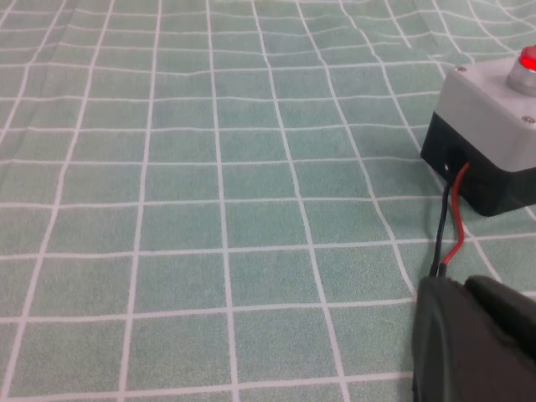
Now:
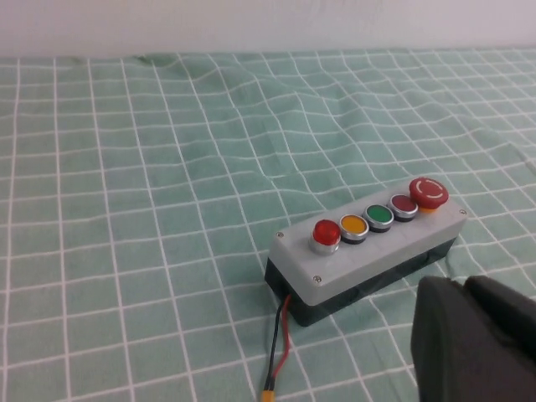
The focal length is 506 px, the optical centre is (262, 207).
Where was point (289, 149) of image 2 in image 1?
[448, 31]
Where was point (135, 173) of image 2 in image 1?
[248, 39]
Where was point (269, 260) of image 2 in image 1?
[435, 117]
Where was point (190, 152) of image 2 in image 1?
[318, 24]
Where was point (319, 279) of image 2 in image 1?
[531, 120]
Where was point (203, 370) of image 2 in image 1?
[332, 246]
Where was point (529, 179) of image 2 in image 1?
out of view
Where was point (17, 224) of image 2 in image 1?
[101, 67]
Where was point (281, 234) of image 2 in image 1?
[463, 69]
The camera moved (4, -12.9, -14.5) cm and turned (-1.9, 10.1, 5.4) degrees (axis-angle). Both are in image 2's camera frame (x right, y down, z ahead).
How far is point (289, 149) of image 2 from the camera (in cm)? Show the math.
In image 1: (448, 31)
Lens distortion: small
With the camera's turn undone = (448, 31) rotated by (1.9, -10.1, -5.4) degrees = (336, 8)
Shift in y = 8 − 149 = -141 px
Pixels from centre = 8 − 207 = -199 px
Depth = (focal length × move down − pixels from centre × move ahead) ÷ shift = (506 × (-12.9) − (-199) × (-14.5)) ÷ (-141) = (-6527.4 − 2885.5) ÷ (-141) = -9412.9 ÷ (-141) = 66.8 cm
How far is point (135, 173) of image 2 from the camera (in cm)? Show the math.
In image 1: (248, 39)
Lens distortion: small
With the camera's turn undone = (248, 39) rotated by (1.9, -10.1, -5.4) degrees = (139, 22)
Shift in y = 22 − 173 = -151 px
Pixels from centre = 22 − 207 = -185 px
Depth = (focal length × move down − pixels from centre × move ahead) ÷ shift = (506 × (-12.9) − (-185) × (-14.5)) ÷ (-151) = (-6527.4 − 2682.5) ÷ (-151) = -9209.9 ÷ (-151) = 61.0 cm
